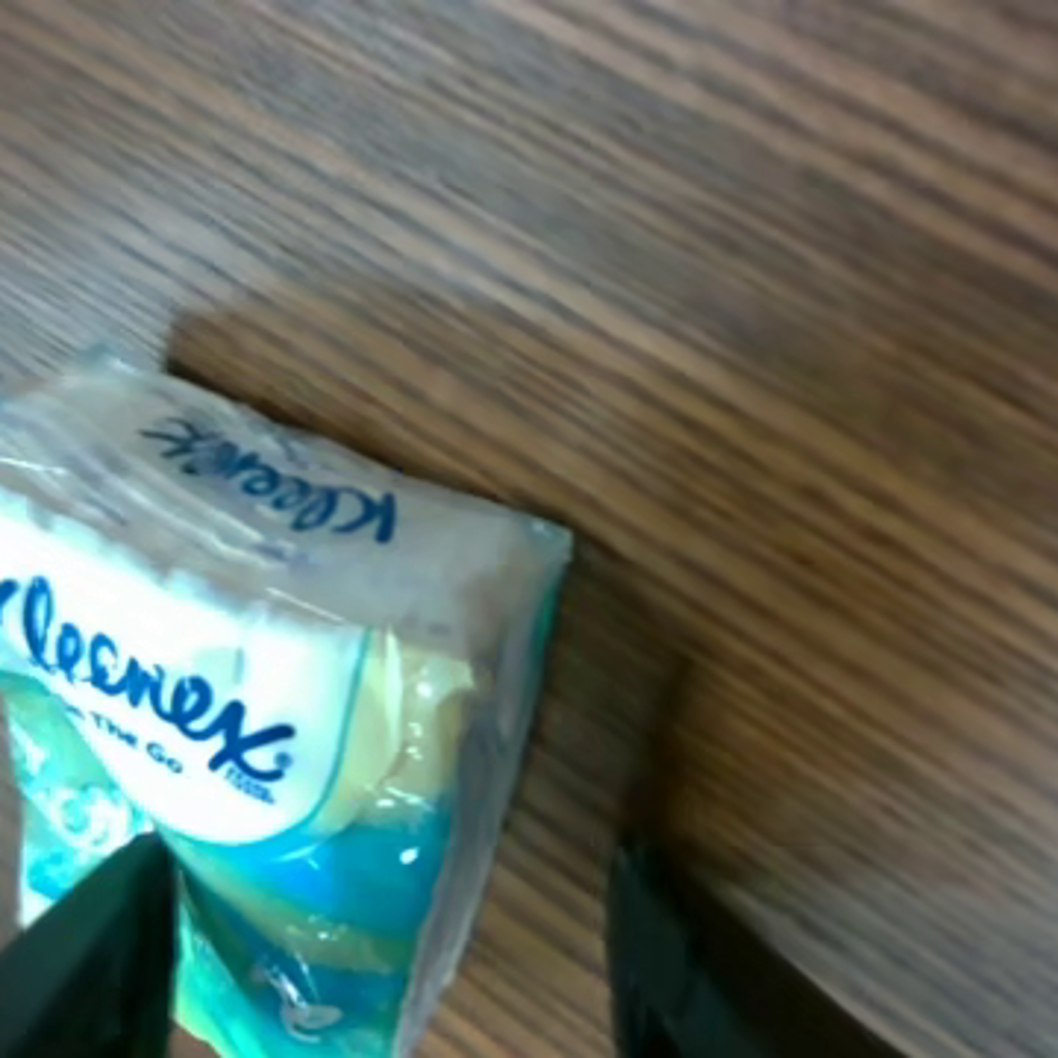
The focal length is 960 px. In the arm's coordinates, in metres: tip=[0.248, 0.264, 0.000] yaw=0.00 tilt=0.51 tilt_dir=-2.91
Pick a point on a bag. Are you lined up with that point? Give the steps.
Bag: at (263, 612)
Going straight down, the gripper lands at: (391, 877)
Error right in the picture ~ -0.006 m
Error up in the picture ~ 0.036 m
Picture right, in the arm's axes = (cos(yaw), sin(yaw)) = (cos(0.00), sin(0.00)) = (1.000, 0.000)
Picture up, in the arm's axes = (-sin(yaw), cos(yaw)) = (0.000, 1.000)
Move = error right * picture right + error up * picture up = -0.006 * (1.000, 0.000) + 0.036 * (0.000, 1.000) = (-0.006, 0.036) m
Target = tip + move = (0.248, 0.264) + (-0.006, 0.036) = (0.242, 0.300) m
Distance to move = sqrt((-0.006)**2 + 0.036**2) = 0.036 m
Lined up (within 0.02 m)? 0.036 >= 0.02, so no
